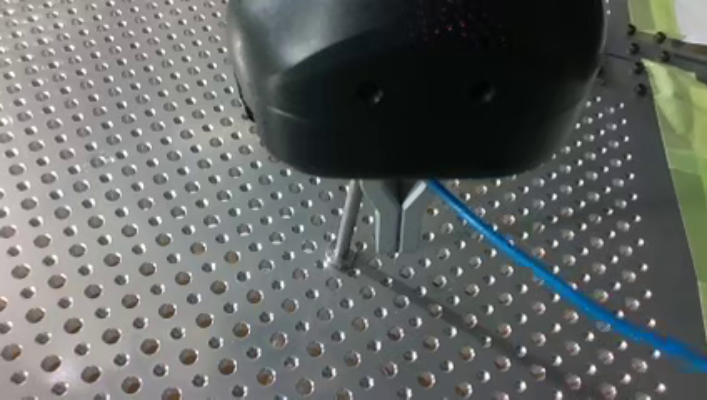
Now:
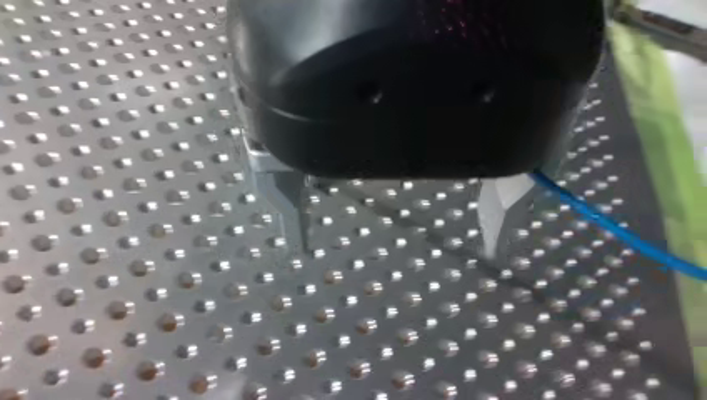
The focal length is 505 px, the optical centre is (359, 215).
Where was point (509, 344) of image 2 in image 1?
out of view
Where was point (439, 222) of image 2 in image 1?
[457, 300]
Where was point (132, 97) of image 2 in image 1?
[184, 193]
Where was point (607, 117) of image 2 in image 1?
[643, 172]
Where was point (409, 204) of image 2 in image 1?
[428, 282]
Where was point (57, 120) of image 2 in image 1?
[123, 221]
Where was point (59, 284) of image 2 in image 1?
[123, 374]
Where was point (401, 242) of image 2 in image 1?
[418, 322]
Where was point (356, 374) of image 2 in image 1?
out of view
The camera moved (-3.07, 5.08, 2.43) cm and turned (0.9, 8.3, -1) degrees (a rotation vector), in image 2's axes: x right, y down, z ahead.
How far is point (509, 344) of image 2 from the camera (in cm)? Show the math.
In image 1: out of view, so can't triangulate
Estimated depth: about 24.3 cm
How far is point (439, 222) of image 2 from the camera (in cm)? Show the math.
In image 1: (457, 300)
Lens distortion: small
Corrected for the turn = (457, 300) rotated by (-0.9, -8.3, 1) degrees = (381, 308)
Disparity in y = 308 - 222 = 86 px
Pixels from centre = 308 - 215 = 93 px
Depth = (focal length * move down - pixels from centre * move ahead) / disparity = (505 * 5.08 - 93 * 2.43) / 86 = (2565.4 - 225.99) / 86 = 2339.41 / 86 = 27.2 cm
